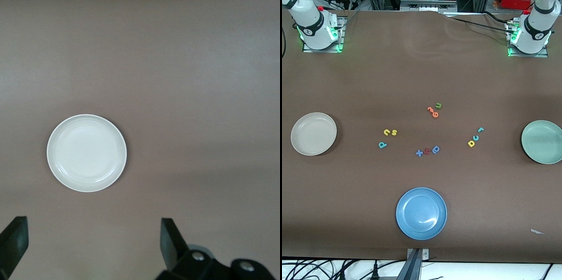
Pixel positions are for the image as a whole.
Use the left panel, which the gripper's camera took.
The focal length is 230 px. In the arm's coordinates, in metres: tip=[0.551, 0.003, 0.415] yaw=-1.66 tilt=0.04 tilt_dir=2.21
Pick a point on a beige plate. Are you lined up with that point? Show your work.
Beige plate: pixel (87, 153)
Going straight down, the gripper lands at: (110, 141)
Offset right in the picture: about -0.059 m
Offset up in the picture: about -0.032 m
Picture right, in the arm's axes = (cos(yaw), sin(yaw)) = (cos(-1.66), sin(-1.66)) = (-0.089, -0.996)
Picture up, in the arm's axes = (-sin(yaw), cos(yaw)) = (0.996, -0.089)
Move = offset right * picture right + offset up * picture up = -0.059 * (-0.089, -0.996) + (-0.032) * (0.996, -0.089) = (-0.027, 0.062) m
Goal = tip + move = (0.551, 0.003) + (-0.027, 0.062) = (0.524, 0.065) m
Distance to move = sqrt((-0.027)^2 + 0.062^2) = 0.068 m
Lined up (within 0.02 m)? 0.068 >= 0.02, so no
